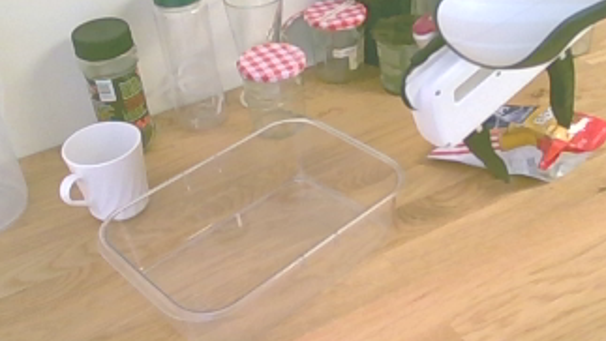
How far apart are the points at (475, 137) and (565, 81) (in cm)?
11.0
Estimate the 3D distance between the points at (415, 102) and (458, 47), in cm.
15.0
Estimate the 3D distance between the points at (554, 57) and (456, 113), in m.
0.180
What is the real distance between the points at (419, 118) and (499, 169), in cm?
11.7
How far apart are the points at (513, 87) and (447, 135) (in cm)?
7.7
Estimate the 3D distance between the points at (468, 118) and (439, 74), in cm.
5.8
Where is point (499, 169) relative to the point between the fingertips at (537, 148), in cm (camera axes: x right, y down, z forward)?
-4.5, 2.1, -3.3
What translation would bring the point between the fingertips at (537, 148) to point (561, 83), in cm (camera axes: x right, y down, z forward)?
1.1, -6.1, -4.2
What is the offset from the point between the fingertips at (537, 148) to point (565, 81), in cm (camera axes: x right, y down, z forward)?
1.5, -6.3, -4.0
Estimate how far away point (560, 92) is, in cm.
71.0
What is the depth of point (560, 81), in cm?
69.5
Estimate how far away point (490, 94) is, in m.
0.644
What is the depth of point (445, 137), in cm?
63.8
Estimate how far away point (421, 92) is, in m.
0.614
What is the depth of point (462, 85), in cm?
62.5
